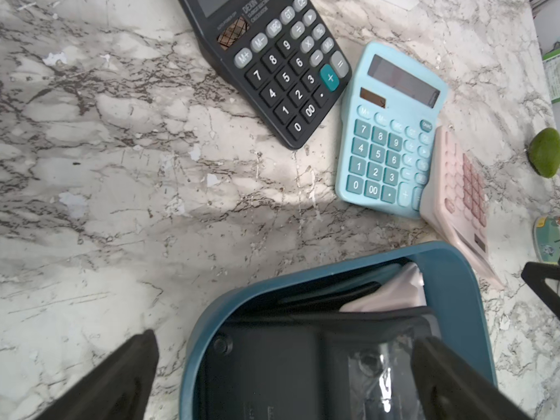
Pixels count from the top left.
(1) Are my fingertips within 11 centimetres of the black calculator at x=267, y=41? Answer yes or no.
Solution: no
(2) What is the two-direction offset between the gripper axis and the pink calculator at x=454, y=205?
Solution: 17.5 centimetres right; 5.1 centimetres down
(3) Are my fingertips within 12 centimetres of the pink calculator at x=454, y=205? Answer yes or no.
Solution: no
